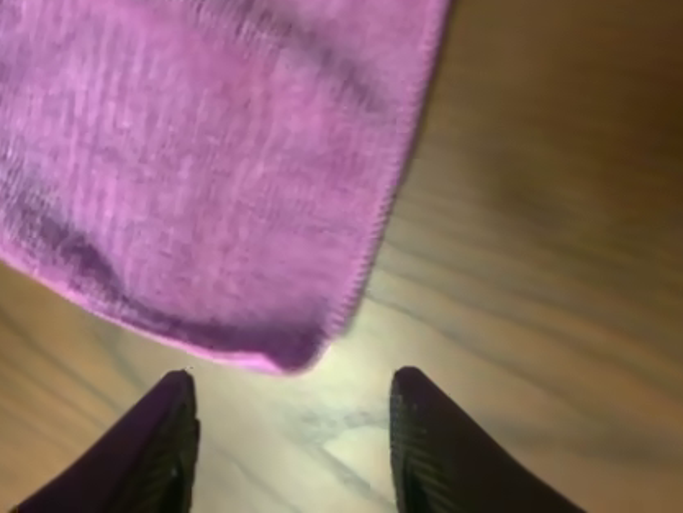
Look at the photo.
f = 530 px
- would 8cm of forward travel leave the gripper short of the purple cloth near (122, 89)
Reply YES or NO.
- YES
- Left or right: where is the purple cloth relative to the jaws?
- left
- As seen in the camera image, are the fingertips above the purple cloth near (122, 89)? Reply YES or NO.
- NO
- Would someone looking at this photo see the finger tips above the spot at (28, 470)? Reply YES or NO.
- YES
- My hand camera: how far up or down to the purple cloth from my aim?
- 3.3cm up
